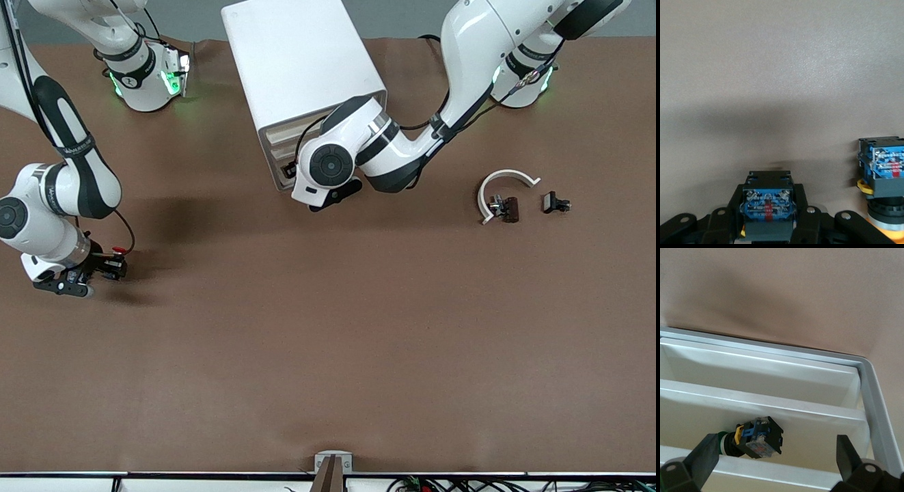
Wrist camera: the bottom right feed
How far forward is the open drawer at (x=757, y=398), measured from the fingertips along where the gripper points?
4 cm
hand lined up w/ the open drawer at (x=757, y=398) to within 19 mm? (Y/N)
N
